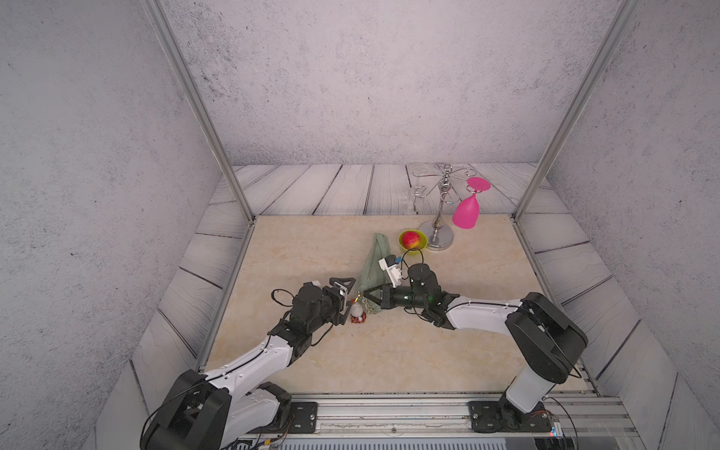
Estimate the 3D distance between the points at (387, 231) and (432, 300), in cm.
52.1
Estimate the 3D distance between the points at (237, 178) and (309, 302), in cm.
72.4
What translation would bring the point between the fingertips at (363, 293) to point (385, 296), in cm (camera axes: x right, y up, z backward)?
6.3, 0.3, 5.1
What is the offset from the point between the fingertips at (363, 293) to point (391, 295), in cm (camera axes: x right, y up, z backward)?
7.7, 0.9, 7.1
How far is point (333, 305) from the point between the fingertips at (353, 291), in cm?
11.0
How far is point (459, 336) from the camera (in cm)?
89.4
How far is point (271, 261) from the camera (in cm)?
108.8
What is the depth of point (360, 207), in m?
1.237
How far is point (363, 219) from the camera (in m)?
1.238
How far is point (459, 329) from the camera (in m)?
0.656
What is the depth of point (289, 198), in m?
1.212
